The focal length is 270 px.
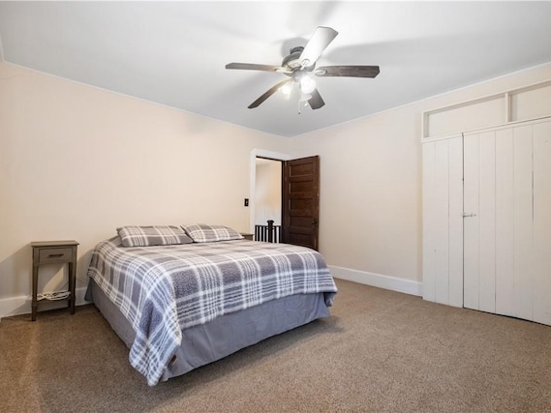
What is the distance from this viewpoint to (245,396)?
5.04 ft

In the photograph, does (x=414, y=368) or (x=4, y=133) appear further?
(x=4, y=133)

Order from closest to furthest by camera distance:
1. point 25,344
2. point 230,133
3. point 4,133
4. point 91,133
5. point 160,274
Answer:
point 160,274, point 25,344, point 4,133, point 91,133, point 230,133

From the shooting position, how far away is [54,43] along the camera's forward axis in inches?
89.7

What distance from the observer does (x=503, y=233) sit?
113 inches

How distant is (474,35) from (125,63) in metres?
3.11

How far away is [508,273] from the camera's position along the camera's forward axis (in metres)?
2.82

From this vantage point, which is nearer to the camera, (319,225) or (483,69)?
(483,69)

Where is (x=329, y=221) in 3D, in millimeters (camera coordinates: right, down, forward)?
(894, 241, 4551)

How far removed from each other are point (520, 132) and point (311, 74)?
7.13ft

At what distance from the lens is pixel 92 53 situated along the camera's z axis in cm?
244

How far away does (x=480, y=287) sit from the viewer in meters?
2.98

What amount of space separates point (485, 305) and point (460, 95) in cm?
236

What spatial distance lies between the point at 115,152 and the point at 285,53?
226 centimetres

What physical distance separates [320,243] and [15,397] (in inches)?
155

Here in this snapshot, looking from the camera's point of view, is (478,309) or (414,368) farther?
(478,309)

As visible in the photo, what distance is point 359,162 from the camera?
4.17 m

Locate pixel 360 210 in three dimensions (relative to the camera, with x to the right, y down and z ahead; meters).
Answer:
(1.28, 0.06, 4.16)

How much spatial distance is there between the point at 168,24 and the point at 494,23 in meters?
2.52

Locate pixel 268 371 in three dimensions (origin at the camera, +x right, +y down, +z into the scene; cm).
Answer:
(-5, 109, 178)

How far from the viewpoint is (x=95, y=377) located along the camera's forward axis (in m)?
1.64

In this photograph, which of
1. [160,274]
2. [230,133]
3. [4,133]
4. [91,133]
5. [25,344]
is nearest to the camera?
[160,274]

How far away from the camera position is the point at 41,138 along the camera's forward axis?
2.74m
